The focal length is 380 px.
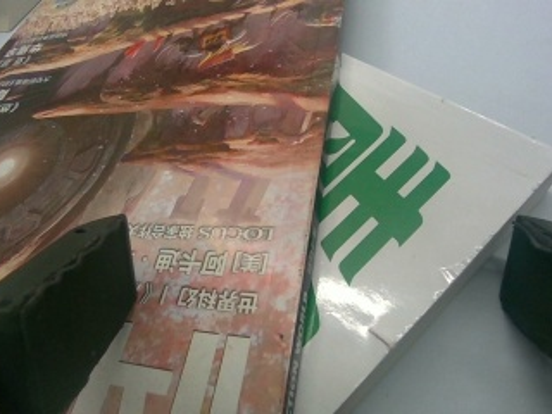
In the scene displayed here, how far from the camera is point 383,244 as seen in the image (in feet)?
0.30

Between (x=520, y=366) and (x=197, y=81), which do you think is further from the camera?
(x=197, y=81)

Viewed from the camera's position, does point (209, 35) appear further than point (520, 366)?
Yes

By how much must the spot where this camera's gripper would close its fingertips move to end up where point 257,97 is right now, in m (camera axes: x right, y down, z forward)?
(-0.017, -0.042, 0.011)

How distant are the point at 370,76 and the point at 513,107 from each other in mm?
49

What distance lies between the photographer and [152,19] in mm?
172

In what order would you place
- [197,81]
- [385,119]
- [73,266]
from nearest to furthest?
1. [73,266]
2. [385,119]
3. [197,81]

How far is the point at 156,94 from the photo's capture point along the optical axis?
14.1cm

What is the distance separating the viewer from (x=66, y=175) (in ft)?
0.43

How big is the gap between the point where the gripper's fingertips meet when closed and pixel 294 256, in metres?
0.03

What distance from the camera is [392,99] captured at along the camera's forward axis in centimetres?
11.5

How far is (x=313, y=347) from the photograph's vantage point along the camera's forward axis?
0.271ft

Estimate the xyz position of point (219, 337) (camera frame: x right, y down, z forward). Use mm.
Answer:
(-12, 29, 84)

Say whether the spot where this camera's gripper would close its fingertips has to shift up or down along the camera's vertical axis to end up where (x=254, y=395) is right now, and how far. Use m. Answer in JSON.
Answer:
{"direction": "down", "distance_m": 0.032}

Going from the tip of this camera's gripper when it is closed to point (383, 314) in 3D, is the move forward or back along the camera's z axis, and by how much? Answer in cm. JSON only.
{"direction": "back", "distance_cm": 3.0}

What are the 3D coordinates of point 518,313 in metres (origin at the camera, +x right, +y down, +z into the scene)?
(0.053, 0.023, 0.081)

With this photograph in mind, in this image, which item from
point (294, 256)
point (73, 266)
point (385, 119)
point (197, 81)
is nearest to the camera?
point (73, 266)

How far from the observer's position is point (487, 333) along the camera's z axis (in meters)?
0.09

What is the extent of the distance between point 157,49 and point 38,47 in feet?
0.26

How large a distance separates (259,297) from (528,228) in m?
0.06

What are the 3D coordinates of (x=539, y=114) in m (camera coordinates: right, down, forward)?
(0.085, -0.030, 0.118)

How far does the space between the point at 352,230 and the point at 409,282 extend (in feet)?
0.06

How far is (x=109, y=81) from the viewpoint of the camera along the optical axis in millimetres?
155

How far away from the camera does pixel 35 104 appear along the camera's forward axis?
0.16 metres

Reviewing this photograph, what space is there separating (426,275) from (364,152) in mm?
40

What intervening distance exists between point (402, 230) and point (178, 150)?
7.3cm

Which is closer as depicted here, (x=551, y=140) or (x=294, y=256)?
(x=294, y=256)
